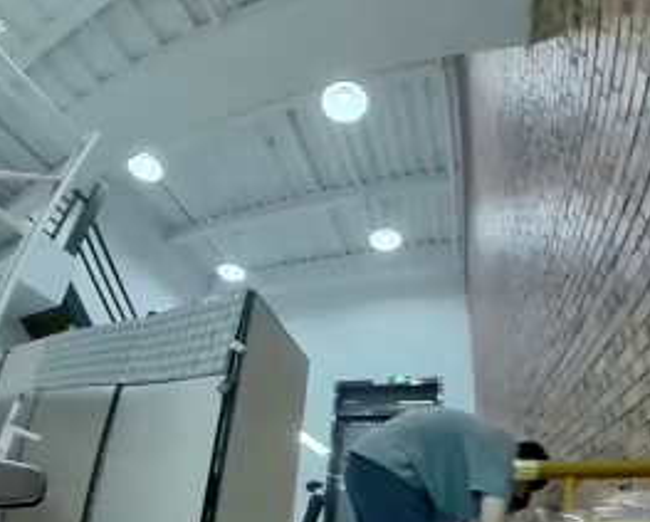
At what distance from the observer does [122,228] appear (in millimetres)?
5839

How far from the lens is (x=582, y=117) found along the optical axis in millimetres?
1155

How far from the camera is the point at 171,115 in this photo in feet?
6.444

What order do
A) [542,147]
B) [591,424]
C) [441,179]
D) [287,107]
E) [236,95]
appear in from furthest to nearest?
[441,179], [287,107], [236,95], [542,147], [591,424]

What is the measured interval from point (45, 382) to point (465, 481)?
9.031 feet

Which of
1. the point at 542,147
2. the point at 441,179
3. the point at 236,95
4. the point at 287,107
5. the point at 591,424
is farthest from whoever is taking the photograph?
the point at 441,179

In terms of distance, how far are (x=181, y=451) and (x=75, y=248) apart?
3.364 meters

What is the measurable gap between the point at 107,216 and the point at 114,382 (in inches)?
178.56

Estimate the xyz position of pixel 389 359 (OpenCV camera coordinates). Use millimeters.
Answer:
(1124, 1644, 6222)

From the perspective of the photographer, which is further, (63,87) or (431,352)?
(431,352)

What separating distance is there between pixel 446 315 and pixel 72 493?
6.072 metres

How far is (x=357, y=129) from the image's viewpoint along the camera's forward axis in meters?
5.688

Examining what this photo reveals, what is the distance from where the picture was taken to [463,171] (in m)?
5.409

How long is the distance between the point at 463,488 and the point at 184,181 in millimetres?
6451

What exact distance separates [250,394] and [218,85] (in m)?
1.537

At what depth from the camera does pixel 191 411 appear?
5.131ft

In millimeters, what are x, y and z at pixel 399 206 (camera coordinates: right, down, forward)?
(1263, -957, 6626)

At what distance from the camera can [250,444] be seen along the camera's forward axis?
1.587 m

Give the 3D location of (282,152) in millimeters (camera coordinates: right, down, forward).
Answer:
(-632, -1714, 6022)

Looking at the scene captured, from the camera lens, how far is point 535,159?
5.867ft

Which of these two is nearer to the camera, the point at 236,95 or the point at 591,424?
the point at 591,424

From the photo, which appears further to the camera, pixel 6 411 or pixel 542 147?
pixel 6 411

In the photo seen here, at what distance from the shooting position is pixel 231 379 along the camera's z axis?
5.241ft
